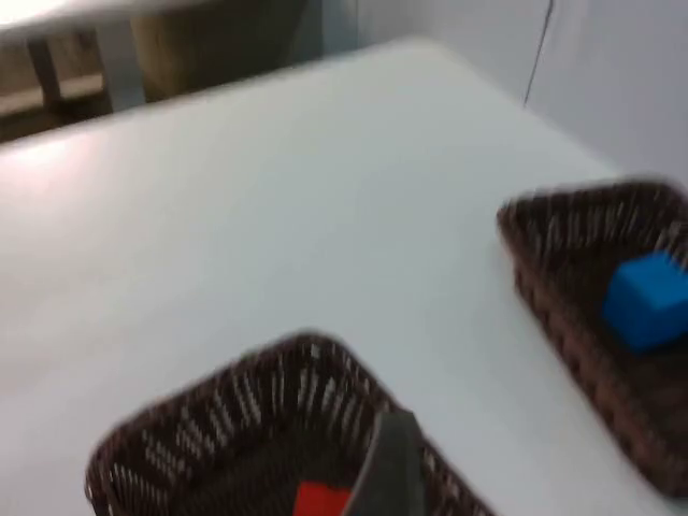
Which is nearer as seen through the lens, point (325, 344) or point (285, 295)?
point (325, 344)

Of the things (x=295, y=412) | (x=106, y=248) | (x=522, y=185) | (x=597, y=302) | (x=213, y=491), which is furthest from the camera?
(x=522, y=185)

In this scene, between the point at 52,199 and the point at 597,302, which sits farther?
the point at 52,199

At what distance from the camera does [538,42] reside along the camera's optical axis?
78.3cm

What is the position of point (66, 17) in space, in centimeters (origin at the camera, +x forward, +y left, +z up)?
(103.3, 43.2, 40.5)

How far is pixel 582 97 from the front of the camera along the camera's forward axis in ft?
2.477

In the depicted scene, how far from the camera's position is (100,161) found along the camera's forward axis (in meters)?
0.782

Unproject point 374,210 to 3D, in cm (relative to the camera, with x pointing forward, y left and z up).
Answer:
(74.3, -3.6, 7.6)

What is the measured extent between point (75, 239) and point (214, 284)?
6.29 inches

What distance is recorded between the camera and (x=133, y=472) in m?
0.433

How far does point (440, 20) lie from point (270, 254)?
0.457m

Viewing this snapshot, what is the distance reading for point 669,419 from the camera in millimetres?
532

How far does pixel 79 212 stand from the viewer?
709 mm

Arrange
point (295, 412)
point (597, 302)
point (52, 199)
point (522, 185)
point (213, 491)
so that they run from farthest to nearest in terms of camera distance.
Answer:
point (522, 185)
point (52, 199)
point (597, 302)
point (295, 412)
point (213, 491)

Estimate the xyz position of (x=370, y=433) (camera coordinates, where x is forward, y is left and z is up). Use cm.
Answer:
(46.1, -1.9, -11.1)

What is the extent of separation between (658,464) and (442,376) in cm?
17.7

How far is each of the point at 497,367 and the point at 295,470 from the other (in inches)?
8.14

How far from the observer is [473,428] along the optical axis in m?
0.531

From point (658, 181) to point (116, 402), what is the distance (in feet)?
1.754

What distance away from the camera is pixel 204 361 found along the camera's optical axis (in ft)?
1.860

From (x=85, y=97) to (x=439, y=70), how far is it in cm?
145.5

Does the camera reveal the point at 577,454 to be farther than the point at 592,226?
No

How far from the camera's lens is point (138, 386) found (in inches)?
21.42
